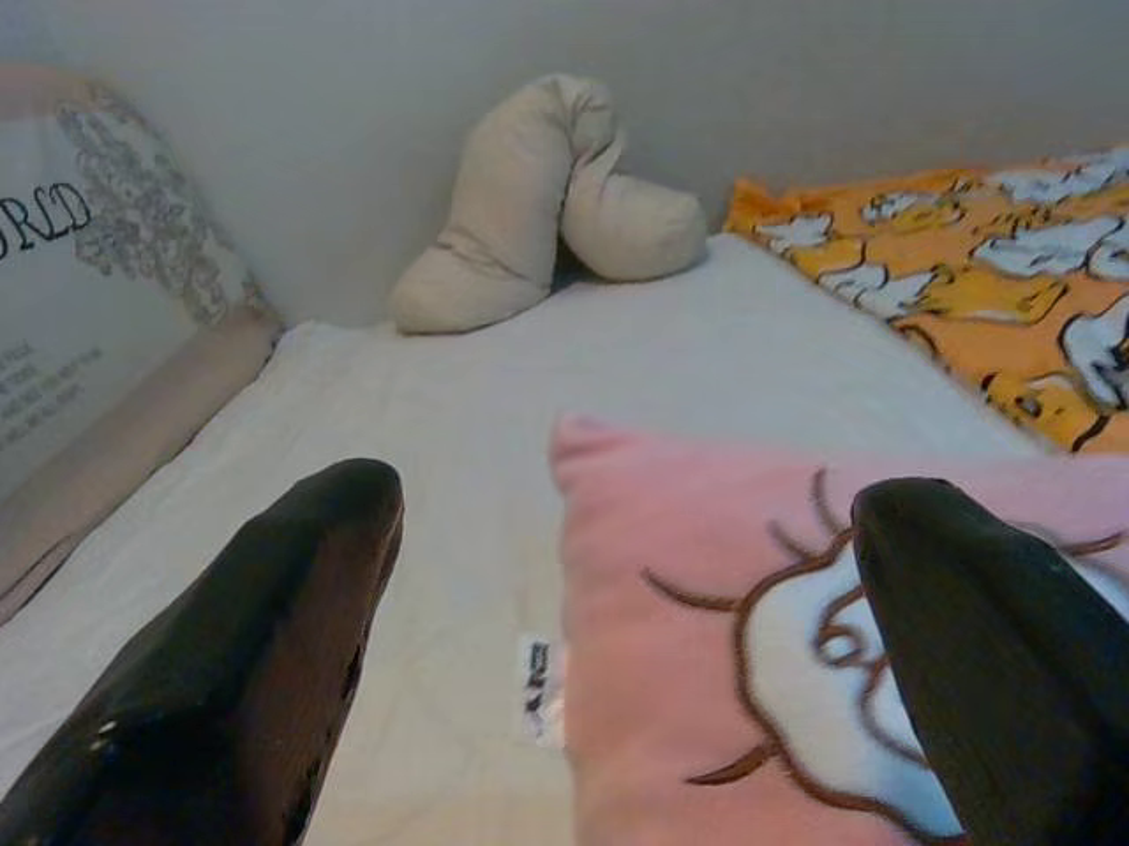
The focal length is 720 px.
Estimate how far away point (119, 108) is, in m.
1.097
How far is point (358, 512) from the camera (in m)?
0.089
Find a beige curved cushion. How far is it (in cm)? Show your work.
Pixel: (538, 203)
Endpoints: (502, 100), (552, 278)
Apparent span = sqrt((552 - 502)**2 + (278 - 100)**2) = 185 px
Real span ~ 27.0 cm
Distance from the camera = focal length * real span / apparent span = 720 * 27.0 / 185 = 105.1 cm
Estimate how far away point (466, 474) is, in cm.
66.5
